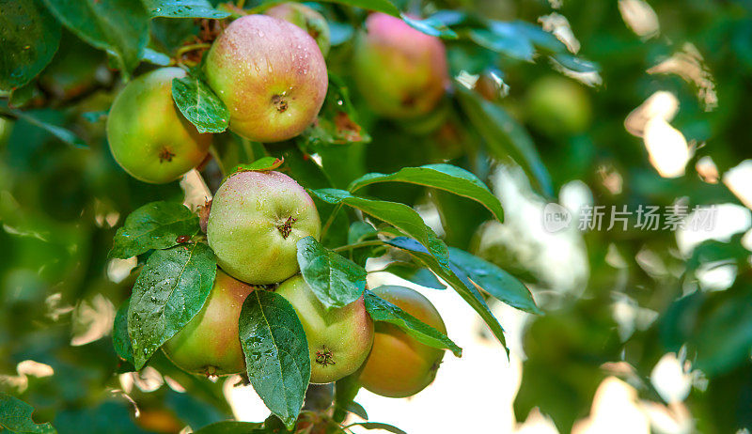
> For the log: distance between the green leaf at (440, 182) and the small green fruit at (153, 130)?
16.6 centimeters
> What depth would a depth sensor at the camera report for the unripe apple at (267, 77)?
59.0 centimeters
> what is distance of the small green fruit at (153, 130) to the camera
60.6 centimeters
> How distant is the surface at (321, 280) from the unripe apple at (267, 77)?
13.3 centimeters
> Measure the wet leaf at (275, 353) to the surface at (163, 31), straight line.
30.3 centimeters
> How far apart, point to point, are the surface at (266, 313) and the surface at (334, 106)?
18.9 centimeters
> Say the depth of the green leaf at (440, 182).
58.9 centimeters
